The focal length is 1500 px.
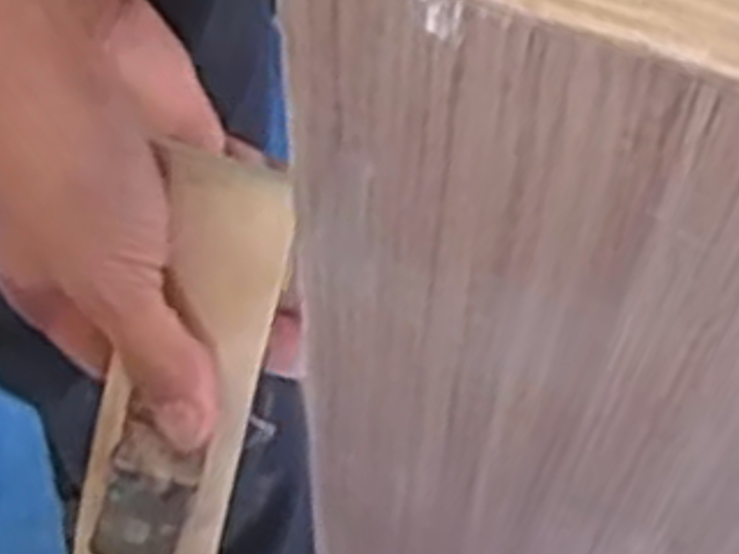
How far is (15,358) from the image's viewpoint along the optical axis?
25.01 inches

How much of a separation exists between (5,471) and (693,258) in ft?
2.947

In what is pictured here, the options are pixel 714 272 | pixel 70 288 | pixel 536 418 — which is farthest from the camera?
pixel 70 288

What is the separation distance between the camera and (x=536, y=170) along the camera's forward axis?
24.2 cm

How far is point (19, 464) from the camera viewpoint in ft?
3.540

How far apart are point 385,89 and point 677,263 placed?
0.057 metres

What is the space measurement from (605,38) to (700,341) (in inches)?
3.04

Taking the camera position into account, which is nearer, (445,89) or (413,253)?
(445,89)

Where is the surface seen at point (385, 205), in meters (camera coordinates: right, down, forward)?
(0.003, -0.013, 0.267)

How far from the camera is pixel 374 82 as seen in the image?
237mm

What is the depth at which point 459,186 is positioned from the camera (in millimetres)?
254

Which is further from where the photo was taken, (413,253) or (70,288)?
(70,288)

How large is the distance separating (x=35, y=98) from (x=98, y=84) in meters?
0.022

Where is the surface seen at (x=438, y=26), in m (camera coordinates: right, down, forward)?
(0.010, -0.036, 0.218)

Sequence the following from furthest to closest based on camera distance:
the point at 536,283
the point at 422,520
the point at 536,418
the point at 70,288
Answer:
1. the point at 70,288
2. the point at 422,520
3. the point at 536,418
4. the point at 536,283

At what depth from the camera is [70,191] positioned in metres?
0.434

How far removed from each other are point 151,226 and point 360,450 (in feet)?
0.416

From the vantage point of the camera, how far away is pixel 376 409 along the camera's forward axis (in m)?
0.346

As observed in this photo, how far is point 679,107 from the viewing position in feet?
0.703

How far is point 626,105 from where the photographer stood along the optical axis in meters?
0.218

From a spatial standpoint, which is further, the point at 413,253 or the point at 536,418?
the point at 536,418

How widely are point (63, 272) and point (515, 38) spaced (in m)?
0.269

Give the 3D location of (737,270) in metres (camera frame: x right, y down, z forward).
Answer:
(0.060, -0.001, 0.244)
